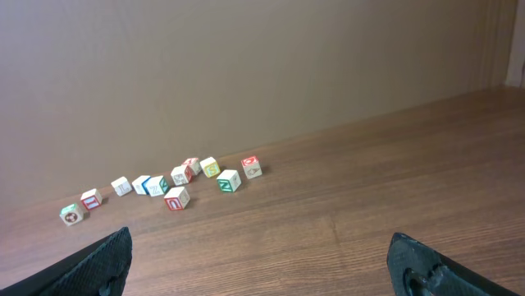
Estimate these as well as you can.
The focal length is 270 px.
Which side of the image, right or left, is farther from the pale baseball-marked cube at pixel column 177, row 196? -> right
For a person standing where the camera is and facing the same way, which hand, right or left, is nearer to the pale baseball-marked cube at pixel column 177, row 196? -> left
